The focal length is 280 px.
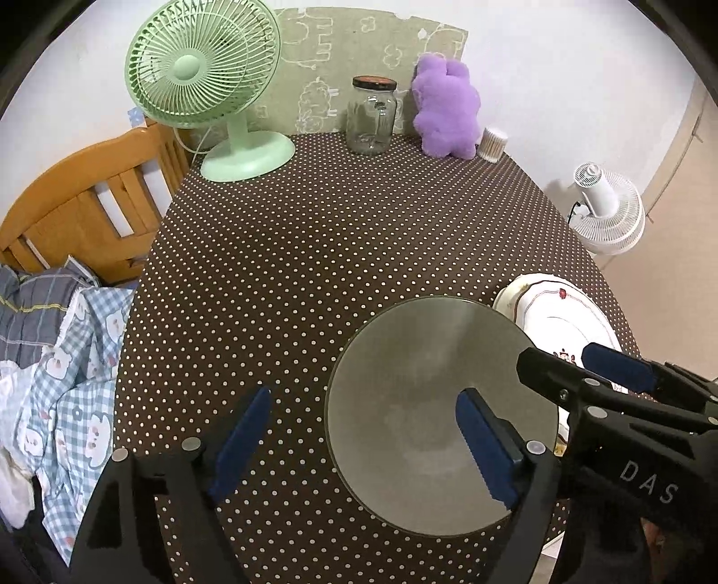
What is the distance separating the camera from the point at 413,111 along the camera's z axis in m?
0.463

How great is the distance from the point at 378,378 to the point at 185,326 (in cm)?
20.9

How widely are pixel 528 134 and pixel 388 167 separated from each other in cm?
47.1

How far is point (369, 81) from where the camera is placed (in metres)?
0.313

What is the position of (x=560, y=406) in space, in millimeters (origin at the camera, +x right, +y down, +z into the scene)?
(81, 38, 86)

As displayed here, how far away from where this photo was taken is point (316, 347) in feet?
0.789

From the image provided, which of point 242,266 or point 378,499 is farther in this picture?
point 242,266

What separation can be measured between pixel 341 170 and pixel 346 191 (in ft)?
0.201

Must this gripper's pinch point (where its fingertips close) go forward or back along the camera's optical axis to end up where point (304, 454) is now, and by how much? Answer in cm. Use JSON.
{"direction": "forward", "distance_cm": 6.2}

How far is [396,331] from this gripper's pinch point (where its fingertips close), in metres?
0.035

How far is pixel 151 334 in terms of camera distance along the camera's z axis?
0.739 ft

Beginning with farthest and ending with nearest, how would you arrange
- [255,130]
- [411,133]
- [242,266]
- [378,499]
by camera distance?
[411,133], [255,130], [242,266], [378,499]

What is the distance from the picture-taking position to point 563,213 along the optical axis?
79.3 centimetres

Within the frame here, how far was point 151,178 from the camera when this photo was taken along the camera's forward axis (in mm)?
433

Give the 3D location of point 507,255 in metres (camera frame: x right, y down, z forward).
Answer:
(0.196, -0.077, 0.329)

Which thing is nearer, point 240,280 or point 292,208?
point 240,280

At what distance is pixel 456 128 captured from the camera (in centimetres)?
40.0

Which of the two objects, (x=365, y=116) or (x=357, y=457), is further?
(x=365, y=116)

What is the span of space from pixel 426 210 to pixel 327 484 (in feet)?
1.129

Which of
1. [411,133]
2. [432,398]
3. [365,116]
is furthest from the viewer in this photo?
[411,133]

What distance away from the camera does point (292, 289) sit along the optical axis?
10.64 inches

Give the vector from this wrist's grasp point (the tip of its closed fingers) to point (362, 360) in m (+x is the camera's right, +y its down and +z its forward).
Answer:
(0.001, -0.011, 0.006)

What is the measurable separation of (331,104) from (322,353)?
48.7 centimetres

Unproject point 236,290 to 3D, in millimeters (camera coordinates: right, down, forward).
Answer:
(-129, -23, 263)

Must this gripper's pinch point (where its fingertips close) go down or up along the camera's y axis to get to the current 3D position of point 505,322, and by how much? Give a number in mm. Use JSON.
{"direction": "up", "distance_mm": 29}

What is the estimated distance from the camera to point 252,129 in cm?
43.8

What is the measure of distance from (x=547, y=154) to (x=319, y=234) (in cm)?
74.2
